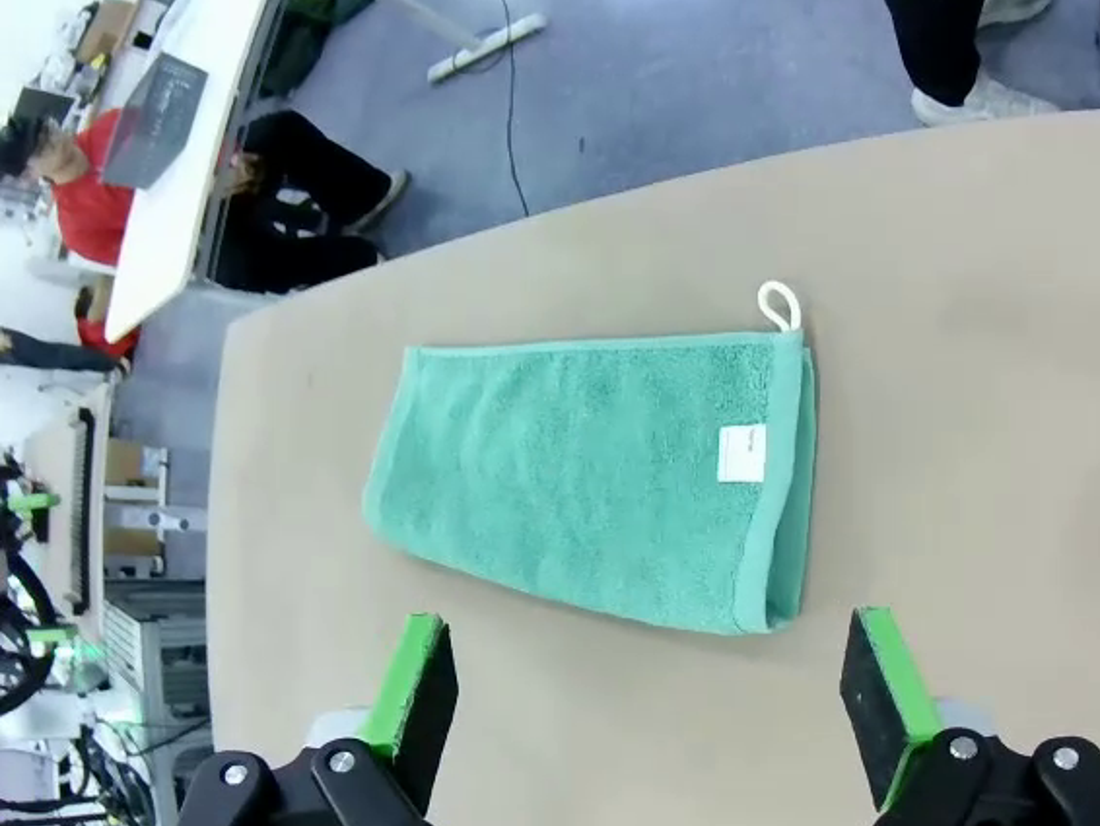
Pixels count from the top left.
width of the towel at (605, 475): 173 millimeters.
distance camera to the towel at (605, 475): 444 millimeters.
